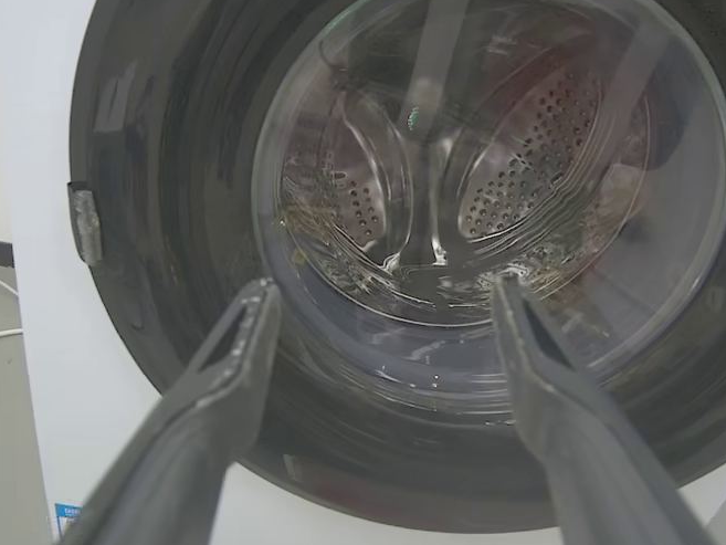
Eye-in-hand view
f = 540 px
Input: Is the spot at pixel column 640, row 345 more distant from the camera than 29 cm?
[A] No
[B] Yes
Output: B
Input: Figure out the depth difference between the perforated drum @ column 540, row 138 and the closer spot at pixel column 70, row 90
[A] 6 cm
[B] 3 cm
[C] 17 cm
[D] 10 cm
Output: A
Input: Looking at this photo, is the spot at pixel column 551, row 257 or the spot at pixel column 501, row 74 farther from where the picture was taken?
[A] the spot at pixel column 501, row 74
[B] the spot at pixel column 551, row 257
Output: B
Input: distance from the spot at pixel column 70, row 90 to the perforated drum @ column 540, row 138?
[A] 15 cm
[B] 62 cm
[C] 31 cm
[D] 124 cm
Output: C
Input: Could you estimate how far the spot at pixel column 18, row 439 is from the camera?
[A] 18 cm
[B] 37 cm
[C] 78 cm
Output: C
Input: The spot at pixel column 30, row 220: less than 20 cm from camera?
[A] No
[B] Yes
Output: A
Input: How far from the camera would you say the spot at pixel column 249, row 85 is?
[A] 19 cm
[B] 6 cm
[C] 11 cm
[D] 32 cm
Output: D
